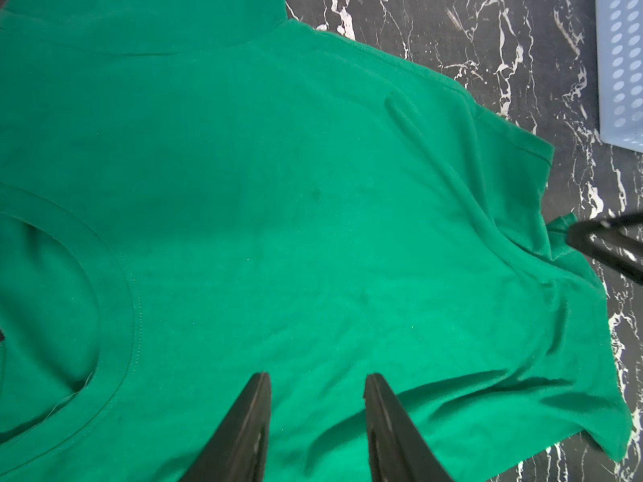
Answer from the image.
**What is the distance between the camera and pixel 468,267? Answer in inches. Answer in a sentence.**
I'd estimate 10.7 inches.

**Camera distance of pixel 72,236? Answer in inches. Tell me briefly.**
Around 7.1 inches.

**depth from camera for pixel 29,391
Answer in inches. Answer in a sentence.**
That's 6.7 inches.

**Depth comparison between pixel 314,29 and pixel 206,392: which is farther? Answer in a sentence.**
I'd go with pixel 314,29.

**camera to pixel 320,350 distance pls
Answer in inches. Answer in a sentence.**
It's 8.9 inches away.

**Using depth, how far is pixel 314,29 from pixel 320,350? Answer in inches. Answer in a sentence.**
I'd say 10.3 inches.

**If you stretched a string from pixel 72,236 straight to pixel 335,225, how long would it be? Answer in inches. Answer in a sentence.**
I get 7.4 inches.

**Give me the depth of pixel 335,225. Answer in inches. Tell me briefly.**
9.2 inches.

